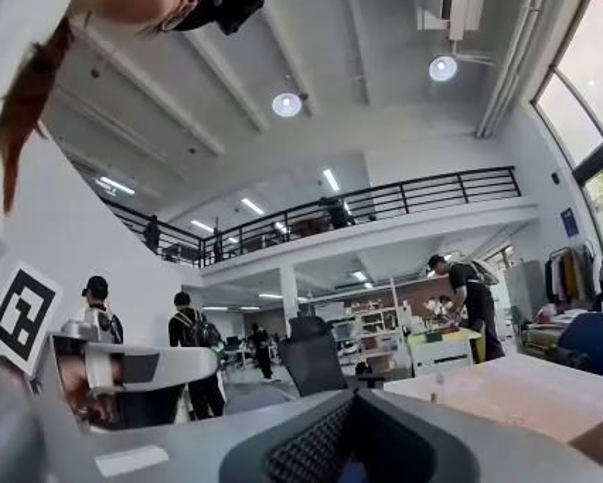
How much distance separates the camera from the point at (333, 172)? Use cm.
~650.0 centimetres.
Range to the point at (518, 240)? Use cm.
~336.7 centimetres.
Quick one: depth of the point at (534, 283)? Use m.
~2.616 metres.
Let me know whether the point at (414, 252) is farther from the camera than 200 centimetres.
Yes.
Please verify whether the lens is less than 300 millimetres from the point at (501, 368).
No.
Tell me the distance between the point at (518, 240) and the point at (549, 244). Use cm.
~107.2 centimetres.
